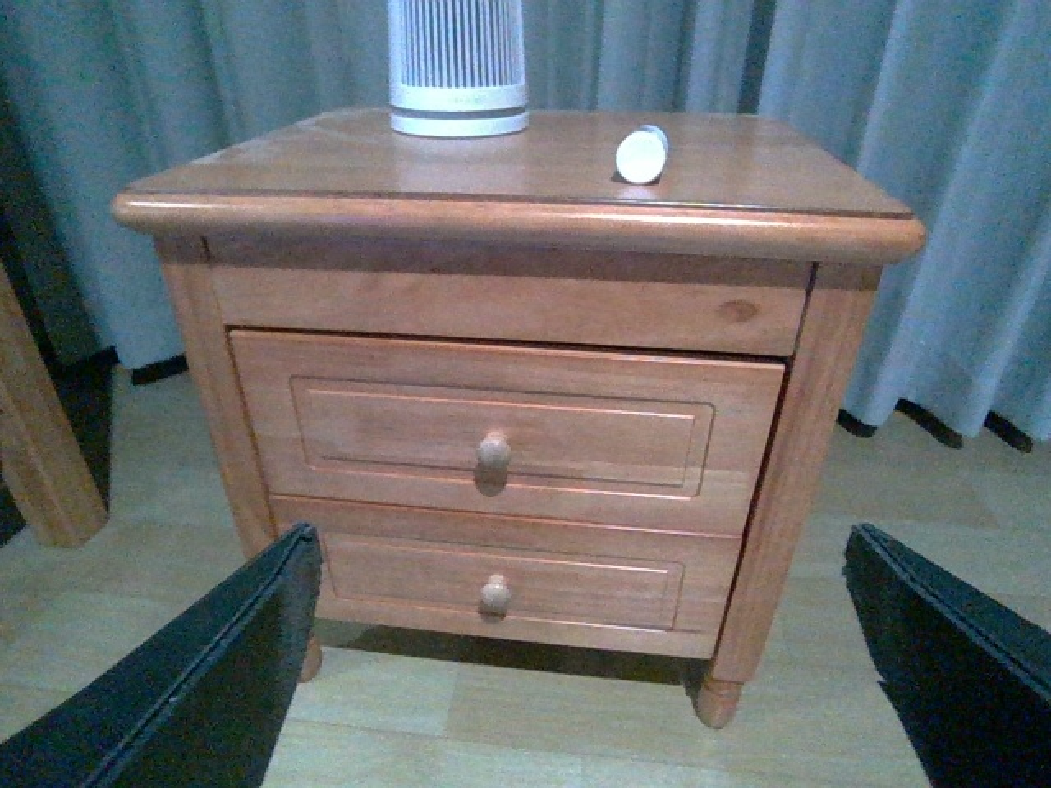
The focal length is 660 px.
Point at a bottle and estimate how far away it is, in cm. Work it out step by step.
Pixel: (641, 151)
Opposite edges: (632, 183), (651, 126)
Apparent size = sqrt((651 - 632)^2 + (183 - 126)^2) = 60 px
Actual size: about 3.6 cm
Depth = focal length * actual size / apparent size = 660 * 3.6 / 60 = 39.6 cm
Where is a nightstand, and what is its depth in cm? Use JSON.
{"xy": [511, 204], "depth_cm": 37.3}
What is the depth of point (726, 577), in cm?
51.2
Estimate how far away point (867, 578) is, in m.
0.096
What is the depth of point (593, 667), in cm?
68.2
